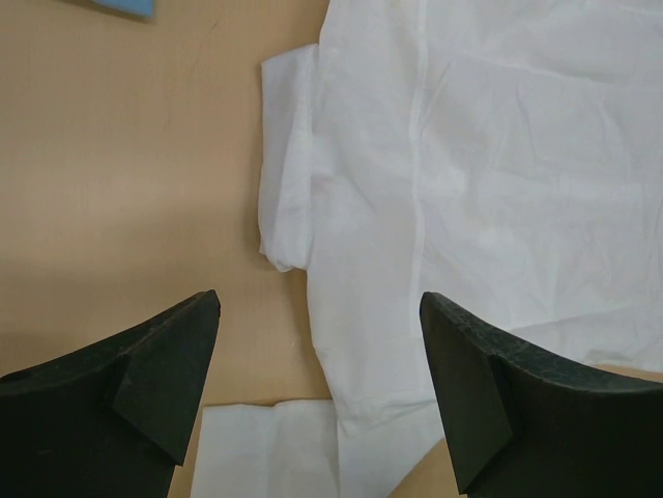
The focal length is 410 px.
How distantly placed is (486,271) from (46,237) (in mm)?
369

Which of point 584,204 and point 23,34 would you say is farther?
point 584,204

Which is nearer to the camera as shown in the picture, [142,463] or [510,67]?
[142,463]

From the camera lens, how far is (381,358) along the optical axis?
361mm

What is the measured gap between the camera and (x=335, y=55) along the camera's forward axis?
31.2 cm

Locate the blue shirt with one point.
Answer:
(124, 6)

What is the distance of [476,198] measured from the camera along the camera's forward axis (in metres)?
0.391

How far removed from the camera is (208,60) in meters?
0.294

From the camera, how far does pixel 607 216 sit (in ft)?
1.539

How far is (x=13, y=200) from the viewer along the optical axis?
256 millimetres

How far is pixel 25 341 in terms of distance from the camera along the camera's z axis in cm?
26.4

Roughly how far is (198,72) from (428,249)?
0.774ft

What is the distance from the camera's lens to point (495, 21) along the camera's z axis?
0.384 meters

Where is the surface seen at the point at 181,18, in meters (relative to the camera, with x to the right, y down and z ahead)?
(-0.108, -0.168, 0.284)

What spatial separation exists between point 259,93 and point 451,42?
186mm

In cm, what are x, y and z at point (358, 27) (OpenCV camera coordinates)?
(2.0, -18.2, 32.3)

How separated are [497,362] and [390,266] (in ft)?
0.905

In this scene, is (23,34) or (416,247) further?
(416,247)
